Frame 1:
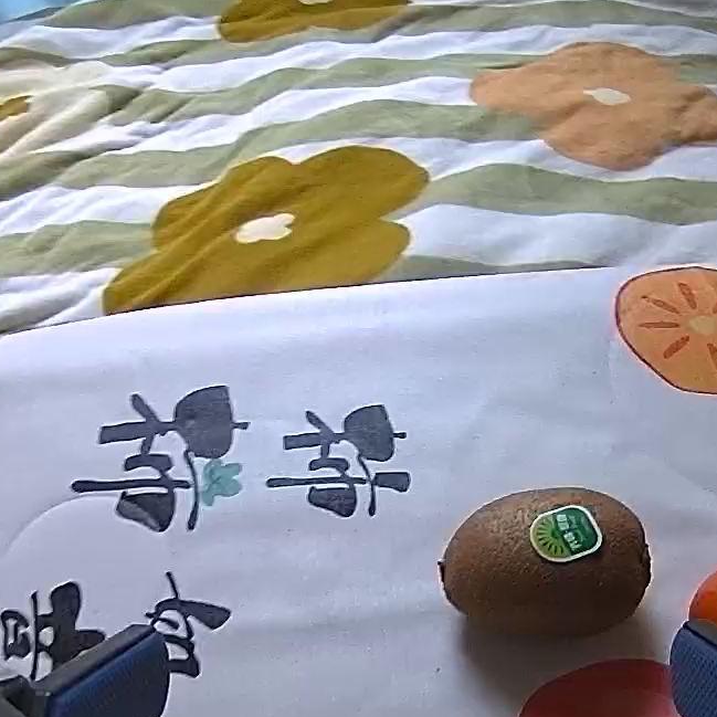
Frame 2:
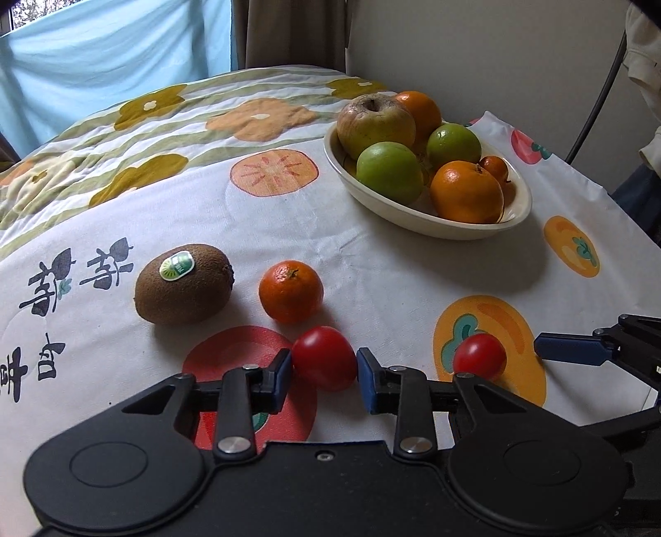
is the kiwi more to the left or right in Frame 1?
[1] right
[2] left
1
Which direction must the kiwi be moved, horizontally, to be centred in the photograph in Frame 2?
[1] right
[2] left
1
